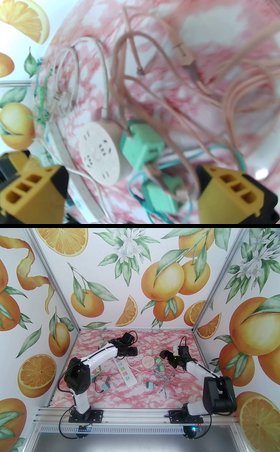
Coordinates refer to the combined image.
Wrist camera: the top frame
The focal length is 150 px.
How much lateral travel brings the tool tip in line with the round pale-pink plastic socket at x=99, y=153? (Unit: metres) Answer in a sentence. Measured sideways from the fingers, the position of the round pale-pink plastic socket at x=99, y=153 is 0.047 m to the left.
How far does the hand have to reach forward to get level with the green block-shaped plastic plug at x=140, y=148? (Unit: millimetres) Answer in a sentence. Along where the gripper points, the separation between its tips and the green block-shaped plastic plug at x=140, y=148 is 44 mm.
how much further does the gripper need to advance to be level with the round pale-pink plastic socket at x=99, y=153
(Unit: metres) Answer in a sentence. In the gripper's forward direction, the gap from the tips to the round pale-pink plastic socket at x=99, y=153 measures 0.085 m.
